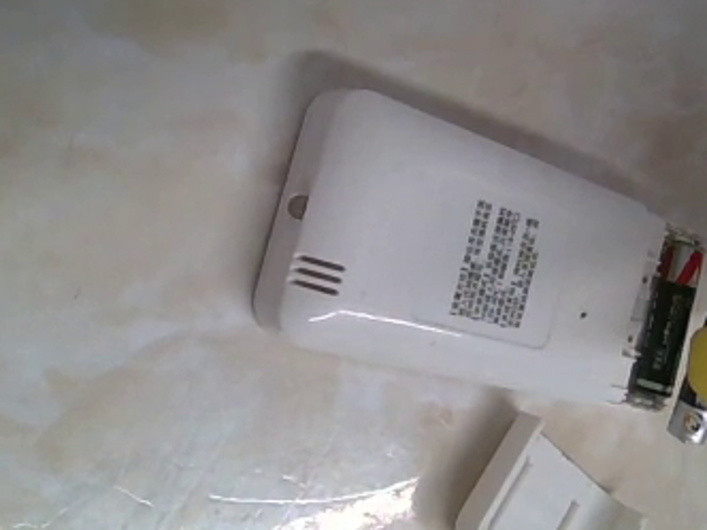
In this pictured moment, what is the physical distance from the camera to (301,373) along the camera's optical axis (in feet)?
0.598

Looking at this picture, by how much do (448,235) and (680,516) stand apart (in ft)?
0.462

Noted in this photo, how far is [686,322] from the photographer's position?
22.6 cm

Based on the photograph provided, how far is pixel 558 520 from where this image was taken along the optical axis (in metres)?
0.228

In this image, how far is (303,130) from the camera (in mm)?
174

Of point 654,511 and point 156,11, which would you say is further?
point 654,511

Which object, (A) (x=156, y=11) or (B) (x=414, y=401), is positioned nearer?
(A) (x=156, y=11)

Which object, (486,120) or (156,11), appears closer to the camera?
(156,11)

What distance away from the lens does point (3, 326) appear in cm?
15.1

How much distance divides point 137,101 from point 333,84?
0.139 feet

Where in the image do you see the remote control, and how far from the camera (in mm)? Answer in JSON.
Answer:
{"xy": [450, 250], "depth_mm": 176}

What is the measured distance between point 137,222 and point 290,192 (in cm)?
3.1

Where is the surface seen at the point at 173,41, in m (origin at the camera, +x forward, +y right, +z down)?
(0.159, -0.034, -0.043)

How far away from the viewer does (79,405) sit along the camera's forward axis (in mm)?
159

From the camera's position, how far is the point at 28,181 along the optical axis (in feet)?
0.492

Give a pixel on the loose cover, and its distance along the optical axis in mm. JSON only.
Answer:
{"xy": [561, 524], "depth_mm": 228}

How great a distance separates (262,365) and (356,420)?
2.8 centimetres

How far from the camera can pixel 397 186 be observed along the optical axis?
0.554ft

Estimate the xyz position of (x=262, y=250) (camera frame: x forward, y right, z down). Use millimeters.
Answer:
(174, -18, -3)
